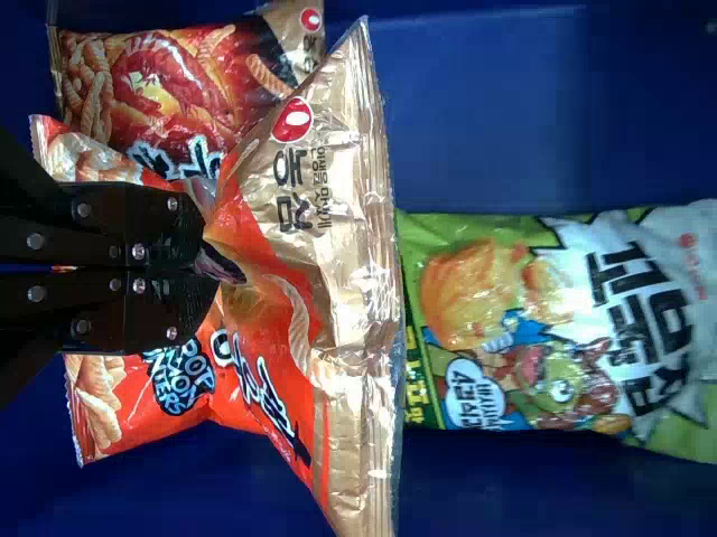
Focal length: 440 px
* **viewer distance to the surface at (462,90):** 21.2 cm
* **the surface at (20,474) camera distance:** 19.1 cm
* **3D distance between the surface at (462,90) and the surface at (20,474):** 26.5 cm
